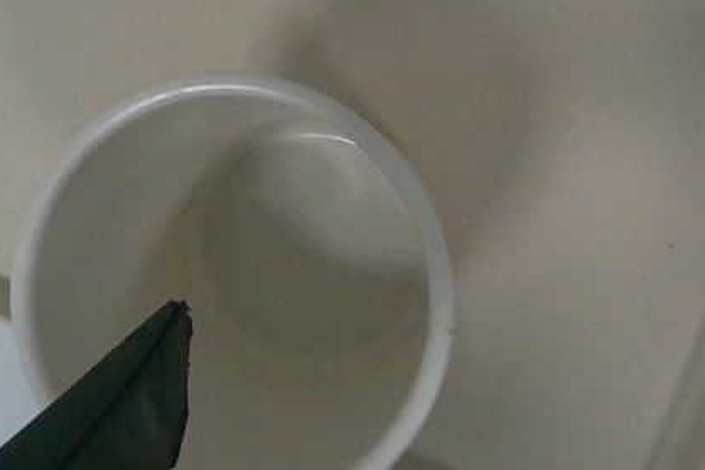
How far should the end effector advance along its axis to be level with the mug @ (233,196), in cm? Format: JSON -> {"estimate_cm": 11.4}
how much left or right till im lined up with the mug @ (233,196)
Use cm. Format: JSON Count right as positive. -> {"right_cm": -5.9}
